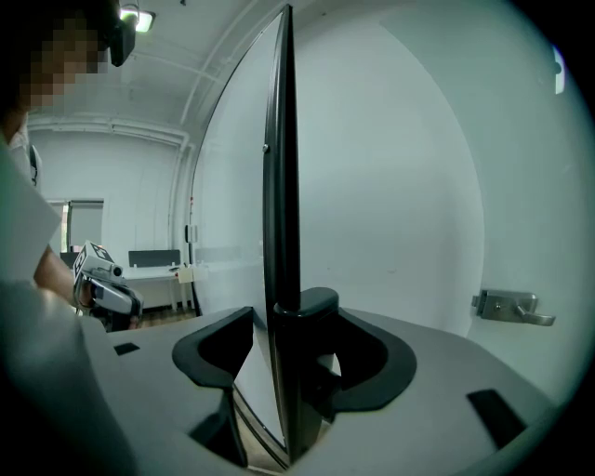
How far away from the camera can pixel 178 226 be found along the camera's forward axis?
6.139 feet

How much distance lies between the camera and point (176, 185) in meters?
1.792

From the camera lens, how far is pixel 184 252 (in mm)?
1910

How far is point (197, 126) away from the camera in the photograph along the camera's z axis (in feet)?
6.101

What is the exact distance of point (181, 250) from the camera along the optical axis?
6.192ft

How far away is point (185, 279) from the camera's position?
836 mm

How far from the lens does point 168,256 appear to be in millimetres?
1692

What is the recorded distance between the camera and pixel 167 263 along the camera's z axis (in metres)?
1.674

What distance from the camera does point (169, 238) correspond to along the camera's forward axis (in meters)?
1.763
